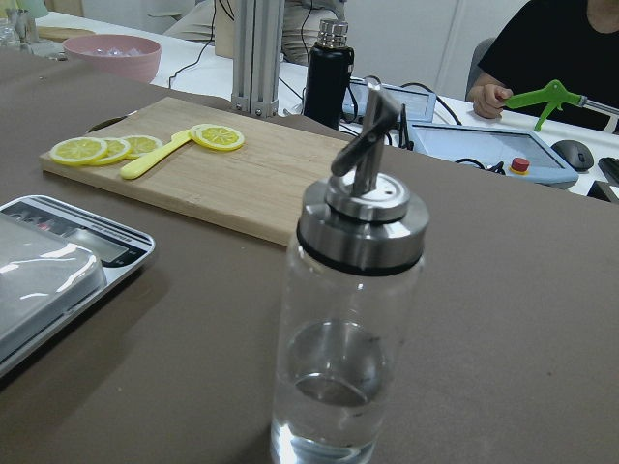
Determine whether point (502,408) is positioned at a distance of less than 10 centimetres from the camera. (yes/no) No
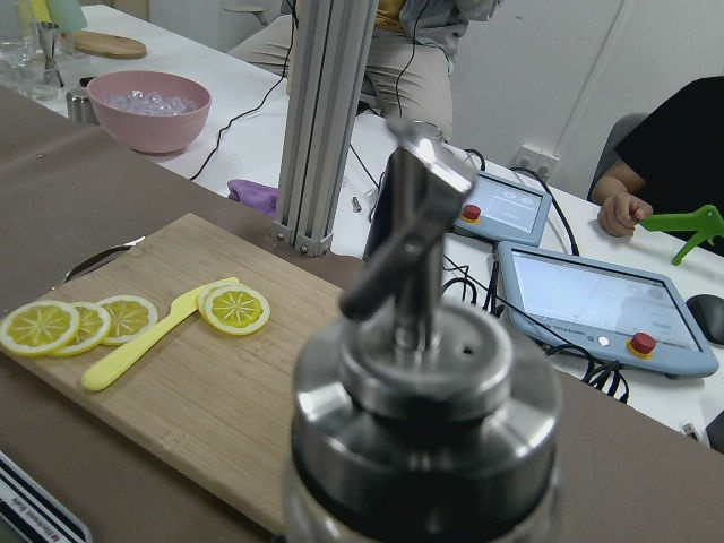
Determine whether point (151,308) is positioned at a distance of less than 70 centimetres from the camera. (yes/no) Yes
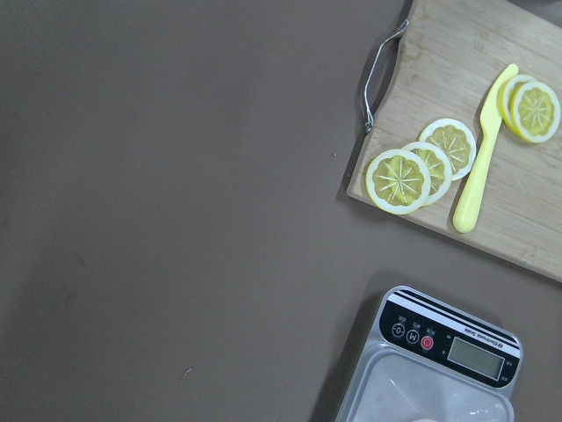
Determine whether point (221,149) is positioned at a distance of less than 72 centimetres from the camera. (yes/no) Yes
